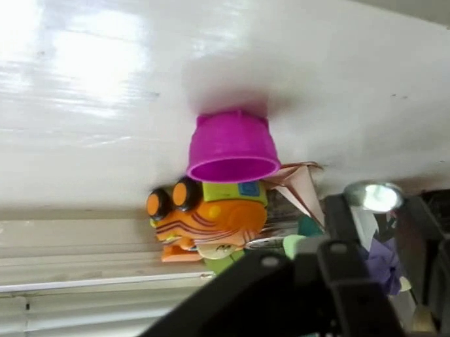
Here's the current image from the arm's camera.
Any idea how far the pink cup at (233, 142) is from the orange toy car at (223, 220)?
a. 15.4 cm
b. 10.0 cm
a
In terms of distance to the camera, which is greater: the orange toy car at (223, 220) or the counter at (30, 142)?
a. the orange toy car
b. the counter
a
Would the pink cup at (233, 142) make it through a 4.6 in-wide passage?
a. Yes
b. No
a
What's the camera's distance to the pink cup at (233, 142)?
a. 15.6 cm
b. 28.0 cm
b
